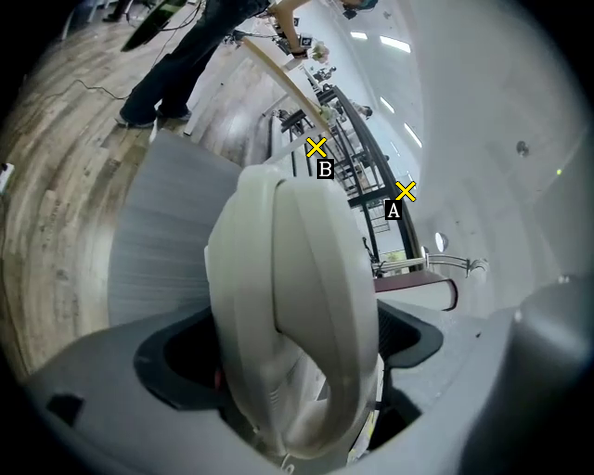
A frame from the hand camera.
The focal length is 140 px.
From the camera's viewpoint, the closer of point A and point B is point B.
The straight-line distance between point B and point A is 3.76 meters.
